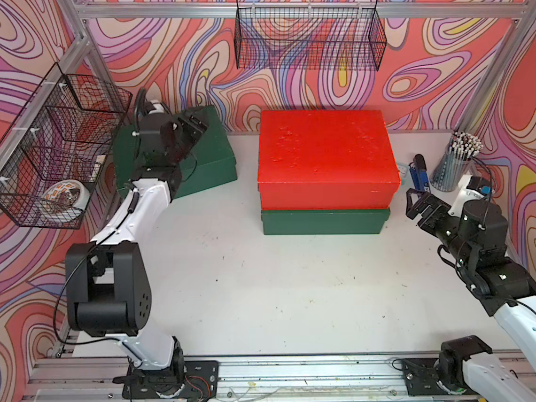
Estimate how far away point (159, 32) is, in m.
0.973
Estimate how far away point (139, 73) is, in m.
1.076
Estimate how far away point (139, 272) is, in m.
0.472
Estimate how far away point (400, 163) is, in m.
1.112
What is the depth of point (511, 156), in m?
1.000
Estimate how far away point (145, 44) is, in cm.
100.3
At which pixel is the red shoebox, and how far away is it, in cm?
(306, 160), 86.9 cm
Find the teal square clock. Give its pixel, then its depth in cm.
(404, 175), 107.9 cm
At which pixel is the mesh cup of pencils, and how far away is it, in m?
(452, 171), 1.004 m
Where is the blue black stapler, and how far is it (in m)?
(418, 170), 1.076 m
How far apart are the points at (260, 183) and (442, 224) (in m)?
0.393
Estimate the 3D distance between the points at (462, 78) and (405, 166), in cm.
33.9
